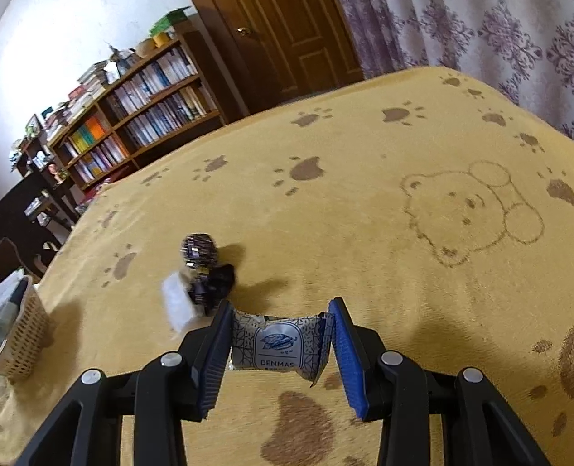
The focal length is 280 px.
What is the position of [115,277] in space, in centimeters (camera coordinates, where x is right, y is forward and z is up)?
(-20.7, 29.0, -5.4)

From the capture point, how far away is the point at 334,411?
121mm

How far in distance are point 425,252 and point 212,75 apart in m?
1.657

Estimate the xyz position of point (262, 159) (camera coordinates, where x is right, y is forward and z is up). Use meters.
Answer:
(-0.032, 0.347, 0.094)

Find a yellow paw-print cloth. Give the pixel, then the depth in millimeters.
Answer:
[374, 217], 206 millimeters

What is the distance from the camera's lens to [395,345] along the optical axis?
13.5cm

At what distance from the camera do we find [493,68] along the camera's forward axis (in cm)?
37.6

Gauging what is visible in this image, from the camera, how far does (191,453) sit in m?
0.123

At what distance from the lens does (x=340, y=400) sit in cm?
12.5

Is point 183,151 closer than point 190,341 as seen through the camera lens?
No

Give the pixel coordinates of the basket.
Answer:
(18, 335)

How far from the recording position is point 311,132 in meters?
0.350

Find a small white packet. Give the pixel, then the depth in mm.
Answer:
(176, 303), 196 mm

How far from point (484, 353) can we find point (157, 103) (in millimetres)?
1907

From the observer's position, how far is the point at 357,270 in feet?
0.591

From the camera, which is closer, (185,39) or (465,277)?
(465,277)

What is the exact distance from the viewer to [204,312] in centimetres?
18.2

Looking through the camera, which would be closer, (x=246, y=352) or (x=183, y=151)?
(x=246, y=352)

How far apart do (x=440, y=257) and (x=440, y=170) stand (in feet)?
0.314

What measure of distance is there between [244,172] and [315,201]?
130mm
